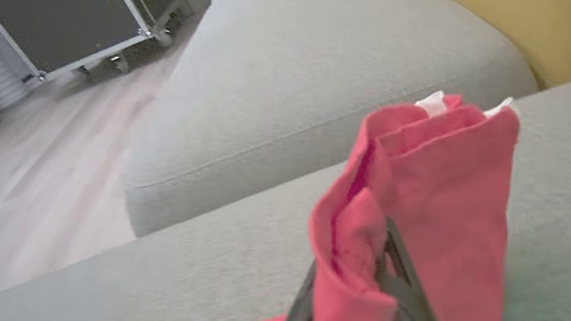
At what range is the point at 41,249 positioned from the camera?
3.957ft

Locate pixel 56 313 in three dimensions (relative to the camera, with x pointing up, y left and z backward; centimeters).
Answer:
(-10.8, 15.9, -29.1)

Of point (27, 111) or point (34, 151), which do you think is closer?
point (34, 151)

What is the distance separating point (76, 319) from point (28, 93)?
10.724 feet

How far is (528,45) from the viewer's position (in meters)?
0.47

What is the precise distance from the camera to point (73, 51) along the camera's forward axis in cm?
241.3

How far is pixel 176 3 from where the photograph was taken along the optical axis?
3.02 m

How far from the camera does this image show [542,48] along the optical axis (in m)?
0.44

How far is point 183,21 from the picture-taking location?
3141mm

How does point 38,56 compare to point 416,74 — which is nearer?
point 416,74

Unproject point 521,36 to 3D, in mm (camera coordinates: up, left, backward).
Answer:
(165, -307, -475)

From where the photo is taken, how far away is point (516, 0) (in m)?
0.47

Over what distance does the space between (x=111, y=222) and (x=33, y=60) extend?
170.4cm

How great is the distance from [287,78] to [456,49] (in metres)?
0.22

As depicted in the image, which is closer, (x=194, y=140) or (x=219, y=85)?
(x=194, y=140)

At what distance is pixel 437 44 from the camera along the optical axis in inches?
18.85

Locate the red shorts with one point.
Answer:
(435, 183)

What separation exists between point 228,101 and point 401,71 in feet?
0.75
